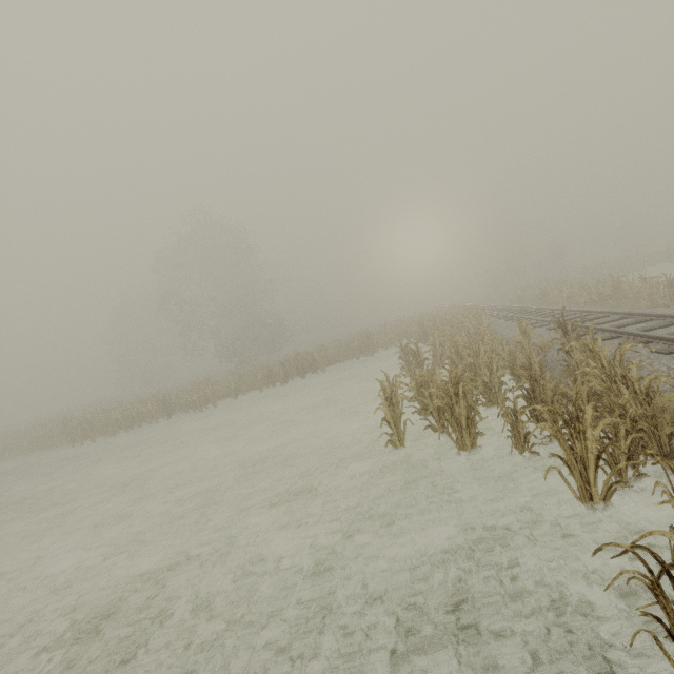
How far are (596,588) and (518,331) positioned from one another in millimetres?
8268

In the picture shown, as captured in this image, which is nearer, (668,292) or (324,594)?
(324,594)

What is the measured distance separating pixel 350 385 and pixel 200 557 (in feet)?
39.3

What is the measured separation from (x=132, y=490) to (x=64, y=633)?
6091mm

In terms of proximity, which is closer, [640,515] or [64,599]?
[640,515]

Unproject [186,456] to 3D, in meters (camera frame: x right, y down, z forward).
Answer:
(-5.79, 4.61, 12.99)

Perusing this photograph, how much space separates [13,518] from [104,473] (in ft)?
9.42

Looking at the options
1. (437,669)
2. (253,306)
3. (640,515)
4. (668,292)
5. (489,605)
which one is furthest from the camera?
(253,306)

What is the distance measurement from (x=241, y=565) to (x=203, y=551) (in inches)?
46.4

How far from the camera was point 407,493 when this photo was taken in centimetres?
655

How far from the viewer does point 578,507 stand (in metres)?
5.02

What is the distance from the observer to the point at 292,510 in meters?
7.06

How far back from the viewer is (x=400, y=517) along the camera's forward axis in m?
5.88

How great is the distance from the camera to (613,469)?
438 centimetres

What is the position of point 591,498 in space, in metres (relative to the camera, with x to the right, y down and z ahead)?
(3.40, 2.16, 4.50)

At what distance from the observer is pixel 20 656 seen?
505cm

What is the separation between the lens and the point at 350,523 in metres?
6.08

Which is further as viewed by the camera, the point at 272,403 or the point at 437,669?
the point at 272,403

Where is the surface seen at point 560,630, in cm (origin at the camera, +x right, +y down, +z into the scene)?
(227, 298, 342)

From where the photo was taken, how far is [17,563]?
7996 mm

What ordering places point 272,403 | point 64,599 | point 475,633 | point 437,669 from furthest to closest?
point 272,403 > point 64,599 > point 475,633 > point 437,669
